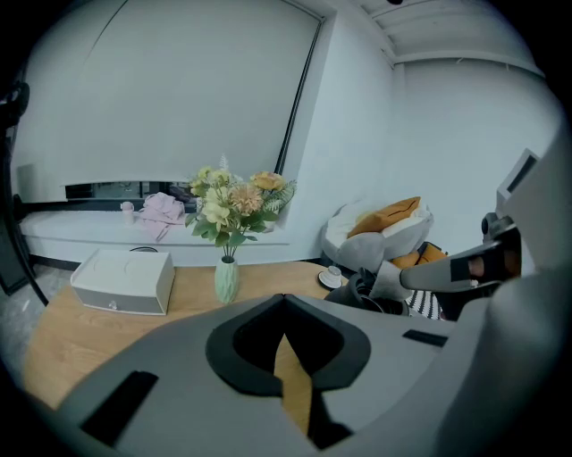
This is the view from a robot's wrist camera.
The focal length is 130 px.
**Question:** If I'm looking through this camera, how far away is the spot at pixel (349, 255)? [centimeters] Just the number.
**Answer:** 74.6

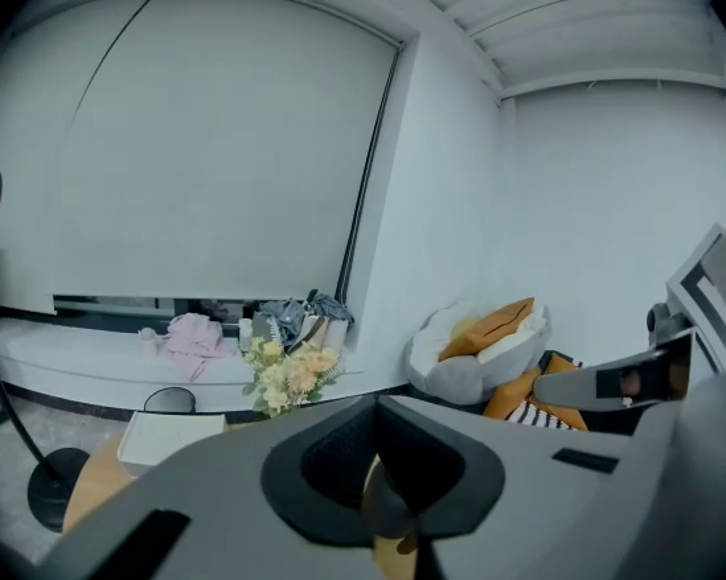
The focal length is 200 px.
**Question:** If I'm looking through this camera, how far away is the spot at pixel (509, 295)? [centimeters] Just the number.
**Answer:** 120.9

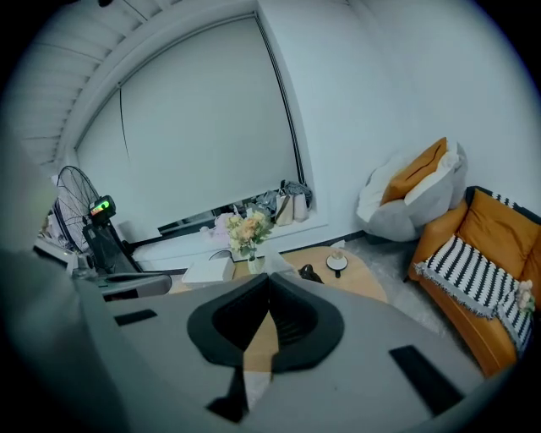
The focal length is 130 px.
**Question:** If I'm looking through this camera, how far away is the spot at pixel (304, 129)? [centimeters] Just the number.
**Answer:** 76.9

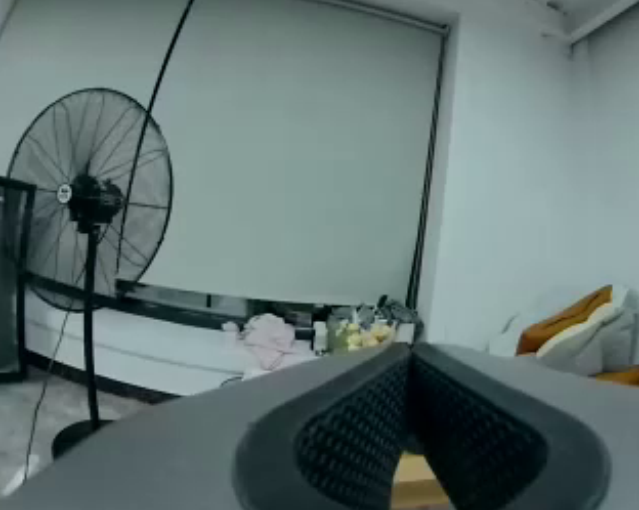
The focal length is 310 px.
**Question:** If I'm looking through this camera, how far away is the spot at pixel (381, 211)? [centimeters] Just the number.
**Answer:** 172.2

